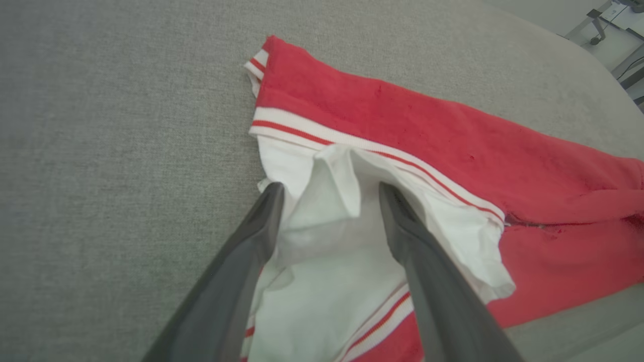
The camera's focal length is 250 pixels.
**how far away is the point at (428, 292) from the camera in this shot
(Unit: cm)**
6.3 centimeters from the camera.

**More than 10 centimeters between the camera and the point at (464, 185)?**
yes

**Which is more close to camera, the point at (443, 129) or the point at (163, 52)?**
It looks like the point at (163, 52) is nearer.

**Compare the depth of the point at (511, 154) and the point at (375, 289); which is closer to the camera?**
The point at (375, 289) is in front.

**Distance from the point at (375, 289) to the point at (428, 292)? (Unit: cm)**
It comes to 6.5 centimeters.

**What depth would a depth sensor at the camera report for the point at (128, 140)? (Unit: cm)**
About 12.7 centimeters.

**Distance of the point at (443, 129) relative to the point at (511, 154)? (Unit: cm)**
It comes to 7.5 centimeters.

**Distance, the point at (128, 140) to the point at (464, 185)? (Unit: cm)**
Approximately 20.9 centimeters.

